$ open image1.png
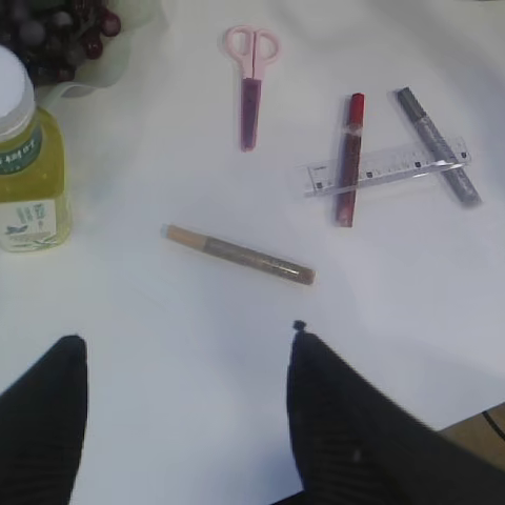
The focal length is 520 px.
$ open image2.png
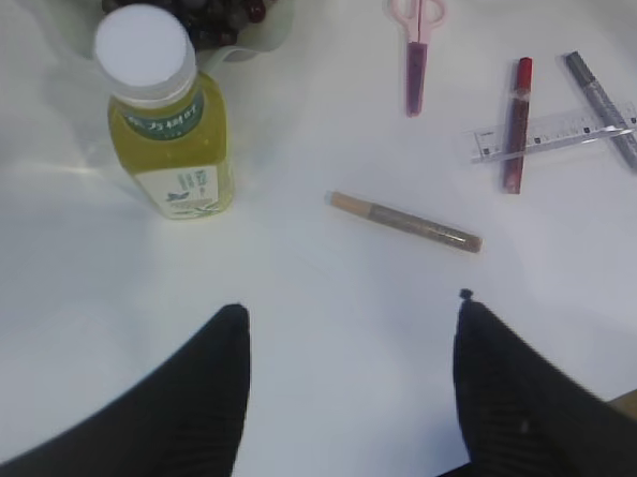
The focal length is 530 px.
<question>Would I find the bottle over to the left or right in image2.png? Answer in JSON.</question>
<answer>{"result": "left"}</answer>
